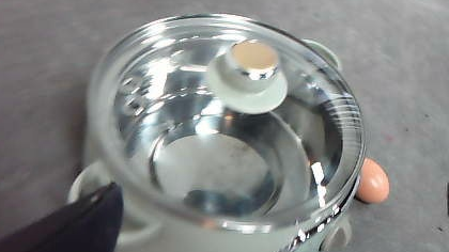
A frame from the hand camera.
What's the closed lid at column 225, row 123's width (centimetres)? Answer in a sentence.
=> The span of the closed lid at column 225, row 123 from edge to edge is 23.7cm.
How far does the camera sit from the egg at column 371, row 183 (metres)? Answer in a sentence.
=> The depth of the egg at column 371, row 183 is 0.548m.
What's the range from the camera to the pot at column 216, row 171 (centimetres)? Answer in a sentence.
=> The pot at column 216, row 171 appears at a camera distance of 50.4cm.
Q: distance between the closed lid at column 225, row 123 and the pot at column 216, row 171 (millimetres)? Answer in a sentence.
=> The closed lid at column 225, row 123 and the pot at column 216, row 171 sit about 55mm from each other.
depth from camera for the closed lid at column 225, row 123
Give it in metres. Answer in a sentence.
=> Relative to the camera, the closed lid at column 225, row 123 sits at a depth of 0.530m.
